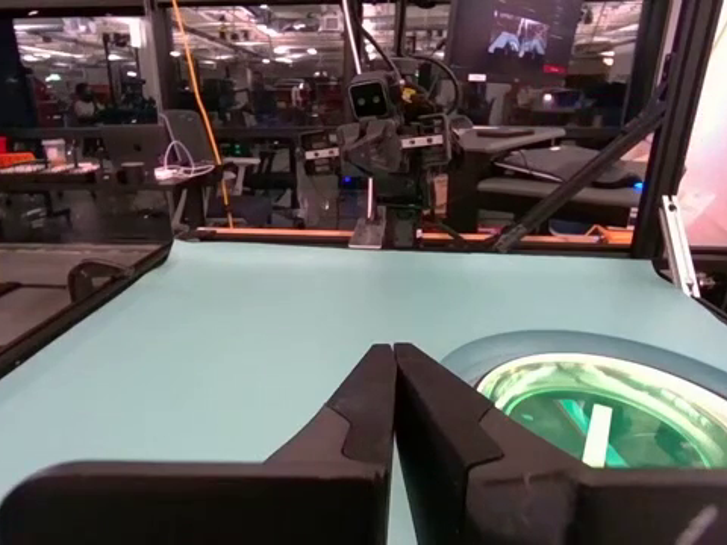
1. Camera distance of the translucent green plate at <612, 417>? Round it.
14 in
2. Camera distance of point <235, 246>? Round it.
32 in
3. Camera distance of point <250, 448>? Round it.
14 in
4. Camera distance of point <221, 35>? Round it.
128 in
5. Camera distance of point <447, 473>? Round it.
3 in
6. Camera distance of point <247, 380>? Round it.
17 in
